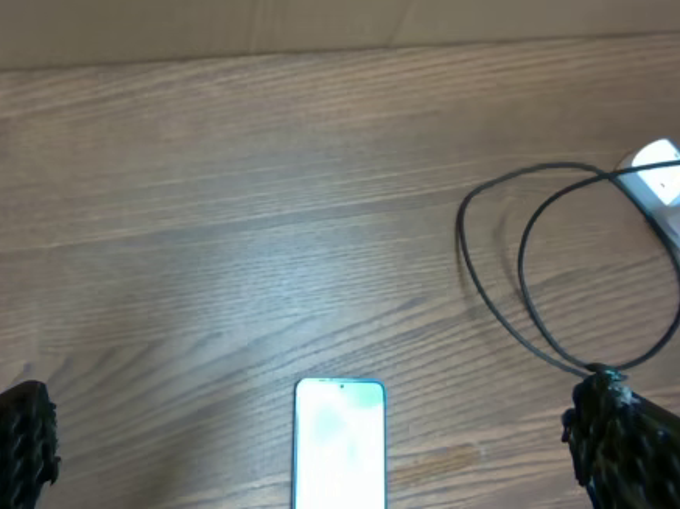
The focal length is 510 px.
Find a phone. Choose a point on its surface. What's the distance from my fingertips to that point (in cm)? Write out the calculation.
Where the fingertips would meet: pixel (293, 409), depth ≈ 9.5 cm
Phone: pixel (340, 405), depth ≈ 41.6 cm
Forward = object depth − fingertip depth = 41.6 − 9.5 = 32.1 cm
Right of the fingertips ≈ 3.5 cm
Down from the fingertips ≈ 11.0 cm
Straight-line distance = √(forward² + right² + down²) = √(32.1² + 3.5² + 11.0²) = 34.1 cm
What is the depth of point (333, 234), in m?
0.461
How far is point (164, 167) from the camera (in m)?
0.449
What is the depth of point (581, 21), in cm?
54.1
